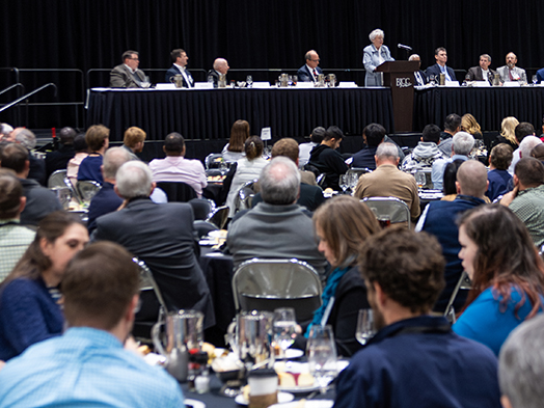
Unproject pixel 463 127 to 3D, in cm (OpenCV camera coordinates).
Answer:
(235, -94, 1212)

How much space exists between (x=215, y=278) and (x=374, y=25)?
1217cm

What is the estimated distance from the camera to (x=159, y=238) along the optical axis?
17.8 feet

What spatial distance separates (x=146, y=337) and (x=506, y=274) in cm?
269

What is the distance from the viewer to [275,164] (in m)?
5.38

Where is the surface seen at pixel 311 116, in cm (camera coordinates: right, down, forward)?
(57, -124, 1423)

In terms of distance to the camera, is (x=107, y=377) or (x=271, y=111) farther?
(x=271, y=111)

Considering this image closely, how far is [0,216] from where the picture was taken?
15.0 feet

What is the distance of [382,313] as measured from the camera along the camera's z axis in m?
2.78

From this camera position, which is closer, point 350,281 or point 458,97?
point 350,281

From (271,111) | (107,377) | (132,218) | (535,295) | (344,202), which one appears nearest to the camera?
(107,377)

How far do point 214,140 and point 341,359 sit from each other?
10.1m

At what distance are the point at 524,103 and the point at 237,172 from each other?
27.8 feet

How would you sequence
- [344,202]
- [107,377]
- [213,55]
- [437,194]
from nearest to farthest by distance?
[107,377] → [344,202] → [437,194] → [213,55]

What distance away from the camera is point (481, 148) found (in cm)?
1228

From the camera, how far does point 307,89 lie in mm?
14219

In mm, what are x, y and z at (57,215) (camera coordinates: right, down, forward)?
(-742, 39, 3609)

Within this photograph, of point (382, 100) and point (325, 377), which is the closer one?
point (325, 377)

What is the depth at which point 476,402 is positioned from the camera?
2544 millimetres

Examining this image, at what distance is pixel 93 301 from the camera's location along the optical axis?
254 cm

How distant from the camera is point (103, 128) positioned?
8896mm

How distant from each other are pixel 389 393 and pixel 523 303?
93cm

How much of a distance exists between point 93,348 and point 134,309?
213 millimetres
